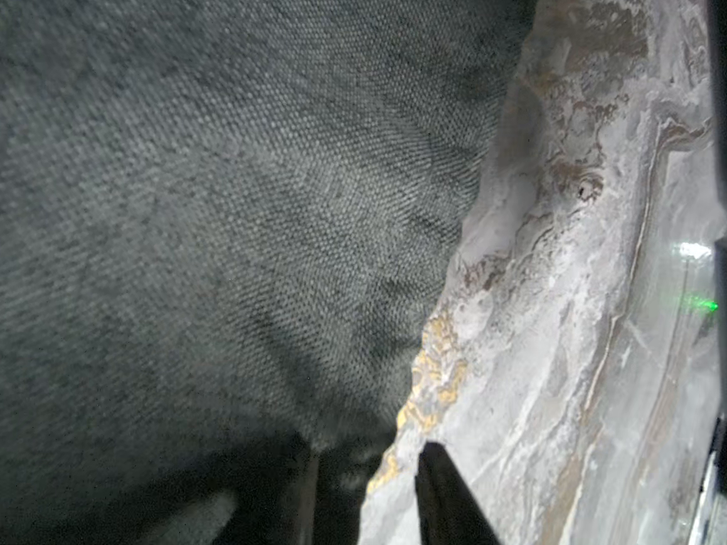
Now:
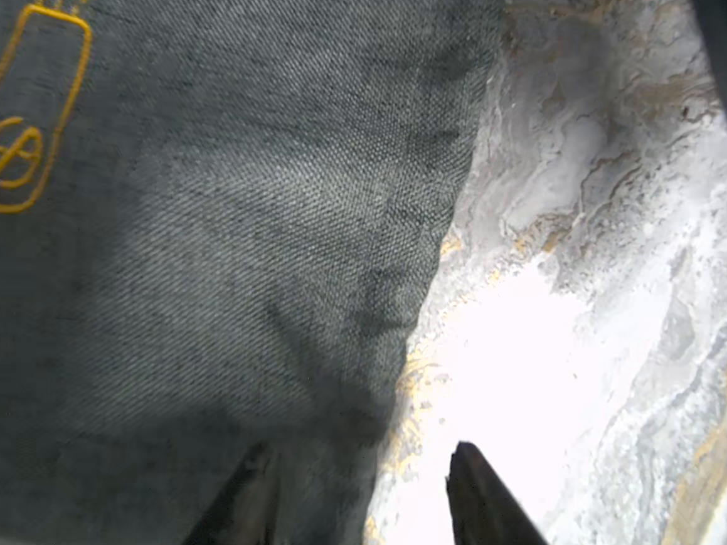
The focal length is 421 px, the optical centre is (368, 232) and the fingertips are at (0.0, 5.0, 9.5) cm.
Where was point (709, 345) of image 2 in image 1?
[574, 384]
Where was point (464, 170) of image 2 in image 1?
[477, 191]
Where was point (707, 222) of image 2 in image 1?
[583, 283]
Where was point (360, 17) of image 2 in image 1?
[391, 6]
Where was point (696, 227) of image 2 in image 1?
[577, 286]
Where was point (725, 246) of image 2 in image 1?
[590, 304]
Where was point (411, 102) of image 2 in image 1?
[432, 110]
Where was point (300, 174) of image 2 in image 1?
[339, 157]
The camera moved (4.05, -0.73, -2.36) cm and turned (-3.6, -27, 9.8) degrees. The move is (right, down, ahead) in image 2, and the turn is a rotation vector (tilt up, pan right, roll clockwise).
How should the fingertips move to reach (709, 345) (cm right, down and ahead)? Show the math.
Match in image 1: (574, 384)
Lens distortion: small
With the camera's turn undone = (574, 384) rotated by (3.6, 27, -9.8) degrees = (955, 346)
Parallax in x = 955 - 709 = 246 px
Pixels from centre = 955 - 368 = 587 px
Depth = (focal length * move right - pixels from centre * move ahead) / parallax = (421 * 4.05 - 587 * (-2.36)) / 246 = (1705.05 - (-1385.32)) / 246 = 3090.37 / 246 = 12.6 cm
Right of the camera ~ 10.2 cm
Down from the camera ~ 3.2 cm
Offset = (right, down, depth) - fingertips = (10.2, 3.2, 12.6) - (0.0, 5.0, 9.5) = (10.2, -1.8, 3.1) cm
Between the fingers? no
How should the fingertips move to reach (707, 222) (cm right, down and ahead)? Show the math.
Match in image 1: (583, 283)
Lens distortion: small
With the camera's turn undone = (583, 283) rotated by (3.6, 27, -9.8) degrees = (953, 196)
Parallax in x = 953 - 707 = 246 px
Pixels from centre = 953 - 368 = 585 px
Depth = (focal length * move right - pixels from centre * move ahead) / parallax = (421 * 4.05 - 585 * (-2.36)) / 246 = (1705.05 - (-1380.6)) / 246 = 3085.65 / 246 = 12.5 cm
Right of the camera = (x - centre x) * depth / focal length = (707 - 368) * 12.5 / 421 = 10.1 cm
Down from the camera = (y - centre y) * depth / focal length = (222 - 232) * 12.5 / 421 = -0.3 cm
Offset = (right, down, depth) - fingertips = (10.1, -0.3, 12.5) - (0.0, 5.0, 9.5) = (10.1, -5.3, 3.0) cm
Between the fingers? no
